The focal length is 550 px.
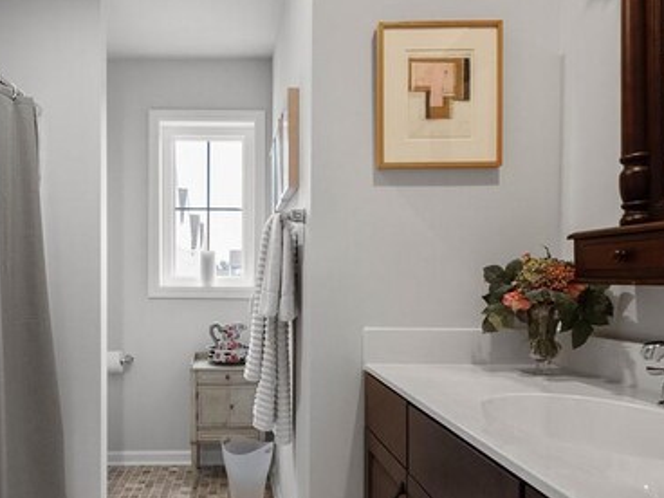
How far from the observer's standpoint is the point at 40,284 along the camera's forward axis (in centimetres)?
198

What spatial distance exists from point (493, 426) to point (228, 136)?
9.25 ft

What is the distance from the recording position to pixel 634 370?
4.66ft

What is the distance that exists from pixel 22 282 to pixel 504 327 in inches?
64.9

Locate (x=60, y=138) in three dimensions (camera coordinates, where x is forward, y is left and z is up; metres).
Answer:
(2.23, 1.16, 0.48)

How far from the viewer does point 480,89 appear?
5.58ft

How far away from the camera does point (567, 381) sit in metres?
1.43

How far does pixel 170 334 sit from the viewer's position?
320cm

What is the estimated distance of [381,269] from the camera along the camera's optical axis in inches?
64.8

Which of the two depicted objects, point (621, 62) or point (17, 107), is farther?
point (17, 107)

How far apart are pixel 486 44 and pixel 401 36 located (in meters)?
0.24

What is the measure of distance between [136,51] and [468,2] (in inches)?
83.8

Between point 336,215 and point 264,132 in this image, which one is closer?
point 336,215

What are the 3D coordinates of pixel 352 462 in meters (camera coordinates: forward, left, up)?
(1.59, -0.06, -0.62)

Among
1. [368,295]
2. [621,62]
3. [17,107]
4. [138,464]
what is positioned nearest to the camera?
[621,62]

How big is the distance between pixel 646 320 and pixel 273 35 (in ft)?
7.77

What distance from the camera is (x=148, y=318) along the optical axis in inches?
125

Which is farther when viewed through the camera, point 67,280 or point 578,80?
point 67,280

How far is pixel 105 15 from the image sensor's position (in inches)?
105

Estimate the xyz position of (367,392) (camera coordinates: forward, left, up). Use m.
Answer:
(1.58, -0.09, -0.41)

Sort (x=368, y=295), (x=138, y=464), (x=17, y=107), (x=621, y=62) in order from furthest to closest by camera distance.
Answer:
(x=138, y=464) → (x=17, y=107) → (x=368, y=295) → (x=621, y=62)

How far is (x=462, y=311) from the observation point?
1683 millimetres

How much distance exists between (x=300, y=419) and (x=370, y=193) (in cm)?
77
